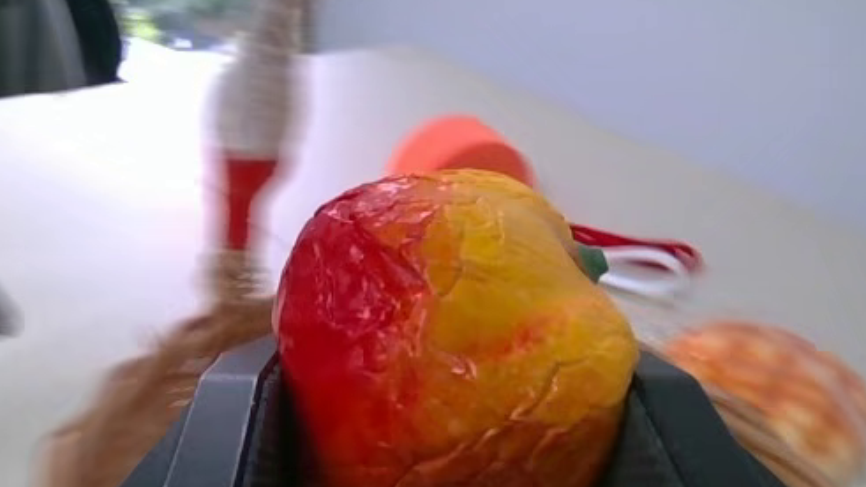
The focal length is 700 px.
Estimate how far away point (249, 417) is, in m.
0.072
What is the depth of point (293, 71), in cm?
16.9
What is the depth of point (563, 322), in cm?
7.5
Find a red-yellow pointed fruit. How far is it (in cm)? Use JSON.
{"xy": [454, 376], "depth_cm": 7.1}
